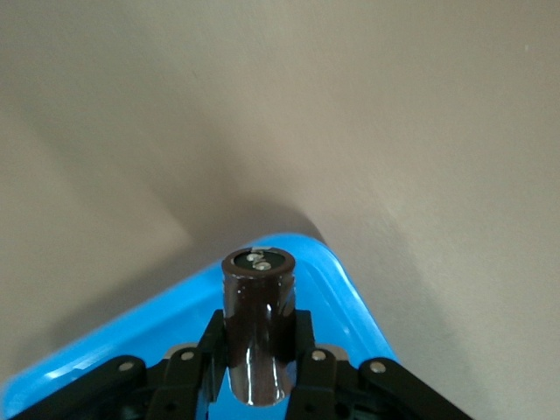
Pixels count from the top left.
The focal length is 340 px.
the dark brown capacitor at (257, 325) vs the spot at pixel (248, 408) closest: The dark brown capacitor at (257, 325)
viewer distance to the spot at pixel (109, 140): 22 cm
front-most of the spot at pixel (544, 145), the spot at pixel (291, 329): The spot at pixel (291, 329)
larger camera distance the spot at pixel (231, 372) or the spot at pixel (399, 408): The spot at pixel (231, 372)
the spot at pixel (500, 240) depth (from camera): 23 cm
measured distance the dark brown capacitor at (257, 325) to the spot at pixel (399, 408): 6 cm
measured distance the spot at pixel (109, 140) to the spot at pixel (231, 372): 16 cm
